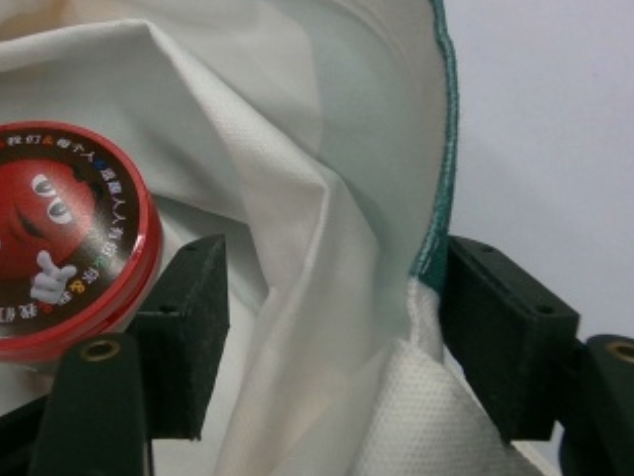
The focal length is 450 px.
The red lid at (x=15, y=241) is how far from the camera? 10.4 cm
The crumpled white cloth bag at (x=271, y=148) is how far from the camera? 12.6 cm
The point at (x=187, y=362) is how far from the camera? 7.0 cm
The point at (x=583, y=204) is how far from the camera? 23.4 cm
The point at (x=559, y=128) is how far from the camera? 25.3 cm
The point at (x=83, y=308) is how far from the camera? 10.2 cm
